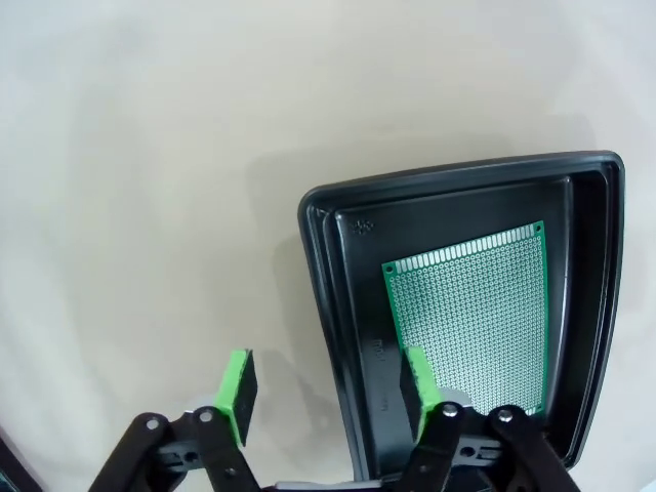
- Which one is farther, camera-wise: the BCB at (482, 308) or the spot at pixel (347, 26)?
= BCB at (482, 308)
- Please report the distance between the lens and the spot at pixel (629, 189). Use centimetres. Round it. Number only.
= 15
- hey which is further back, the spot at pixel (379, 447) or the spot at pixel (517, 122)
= spot at pixel (379, 447)
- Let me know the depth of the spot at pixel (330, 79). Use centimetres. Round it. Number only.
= 14
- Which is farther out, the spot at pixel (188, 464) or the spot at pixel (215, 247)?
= spot at pixel (215, 247)
